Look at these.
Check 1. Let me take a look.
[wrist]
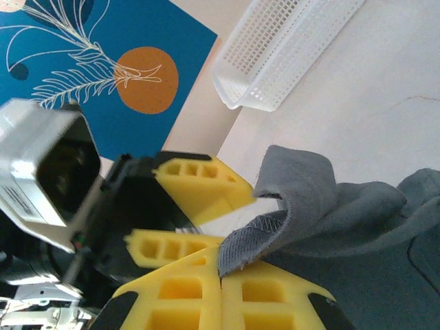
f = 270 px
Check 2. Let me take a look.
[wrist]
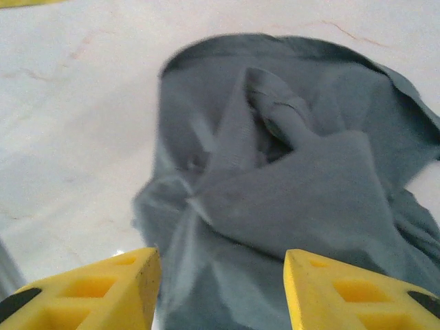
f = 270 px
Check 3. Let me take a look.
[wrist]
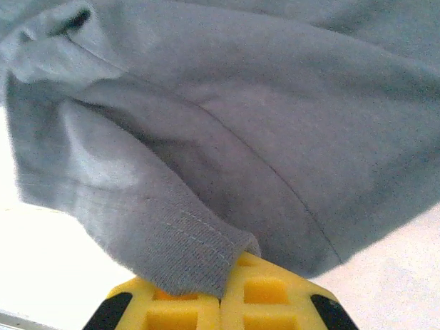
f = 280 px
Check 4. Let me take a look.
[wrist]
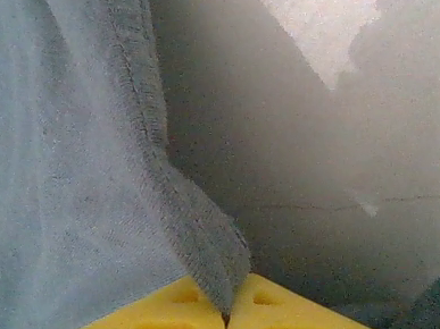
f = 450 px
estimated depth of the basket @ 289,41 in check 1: 462 mm
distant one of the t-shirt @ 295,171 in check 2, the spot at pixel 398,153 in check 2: the spot at pixel 398,153 in check 2
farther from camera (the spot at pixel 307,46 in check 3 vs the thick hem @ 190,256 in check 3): the spot at pixel 307,46 in check 3
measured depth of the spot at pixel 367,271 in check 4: 127 mm
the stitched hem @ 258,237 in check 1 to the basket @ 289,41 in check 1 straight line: 463 mm
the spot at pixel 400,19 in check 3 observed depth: 161 mm
